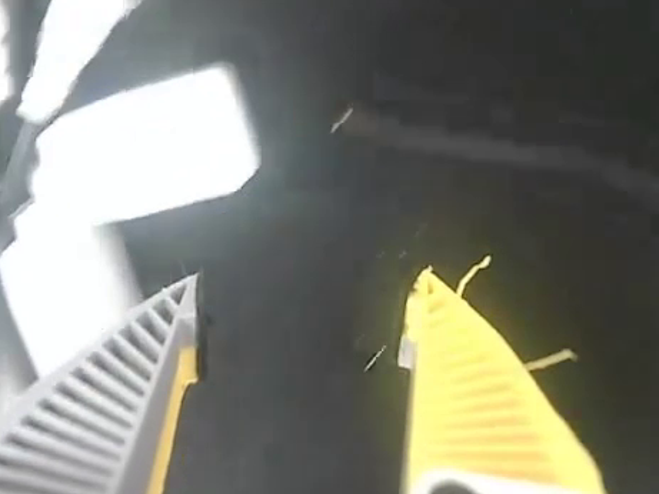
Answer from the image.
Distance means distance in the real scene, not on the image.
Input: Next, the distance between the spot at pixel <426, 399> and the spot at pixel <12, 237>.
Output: 13.7 centimetres
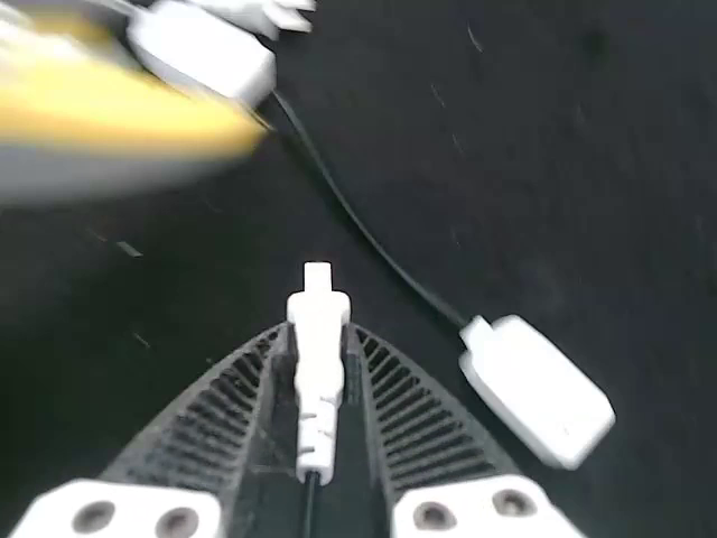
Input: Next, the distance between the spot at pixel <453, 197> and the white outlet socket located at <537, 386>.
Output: 8.5 centimetres
